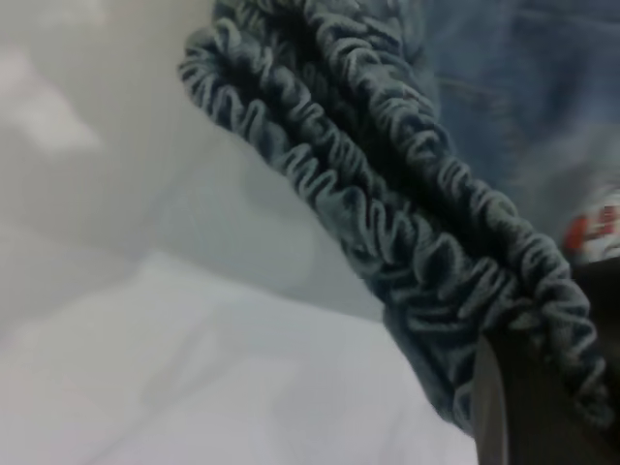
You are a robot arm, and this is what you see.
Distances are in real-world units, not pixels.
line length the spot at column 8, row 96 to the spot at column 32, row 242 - 2.4 inches
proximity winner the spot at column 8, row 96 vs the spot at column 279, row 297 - the spot at column 8, row 96
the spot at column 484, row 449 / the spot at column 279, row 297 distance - 8.5 inches
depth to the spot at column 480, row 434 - 4.7 inches
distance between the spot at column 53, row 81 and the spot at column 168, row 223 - 3.0 inches
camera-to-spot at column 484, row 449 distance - 4.6 inches
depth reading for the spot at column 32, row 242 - 10.0 inches
